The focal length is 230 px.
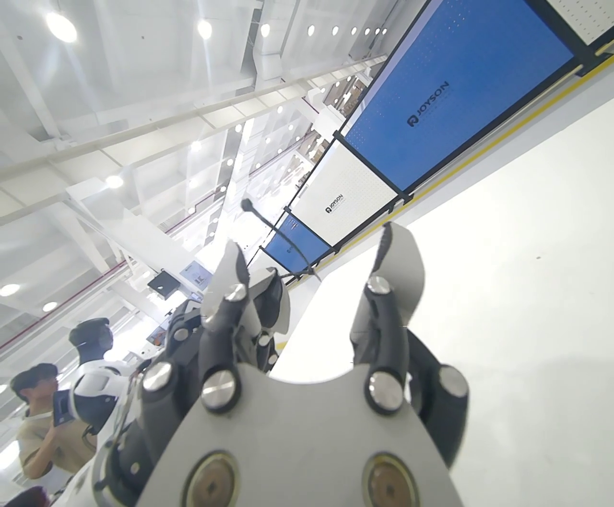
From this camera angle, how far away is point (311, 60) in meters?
8.31

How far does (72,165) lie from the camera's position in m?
4.79

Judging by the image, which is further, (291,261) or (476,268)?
(291,261)

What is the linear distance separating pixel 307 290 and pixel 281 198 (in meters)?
5.87

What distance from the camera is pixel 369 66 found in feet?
30.90

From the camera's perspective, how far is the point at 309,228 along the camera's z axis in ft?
10.52

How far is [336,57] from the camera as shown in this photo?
8944 mm

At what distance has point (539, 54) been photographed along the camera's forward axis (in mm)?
1441

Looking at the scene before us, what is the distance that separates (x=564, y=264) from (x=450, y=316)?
0.347 ft

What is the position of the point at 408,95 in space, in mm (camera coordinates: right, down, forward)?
(833, -1253, 1840)

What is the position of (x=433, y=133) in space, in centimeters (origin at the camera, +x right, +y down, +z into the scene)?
(110.1, -97.5, 193.9)

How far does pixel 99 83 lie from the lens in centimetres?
451.6

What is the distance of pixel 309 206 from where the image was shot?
2977mm

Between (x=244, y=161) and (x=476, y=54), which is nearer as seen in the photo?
(x=476, y=54)

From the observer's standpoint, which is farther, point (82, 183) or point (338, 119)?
point (338, 119)

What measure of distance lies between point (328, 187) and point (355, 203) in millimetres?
384

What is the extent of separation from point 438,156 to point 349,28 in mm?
9713
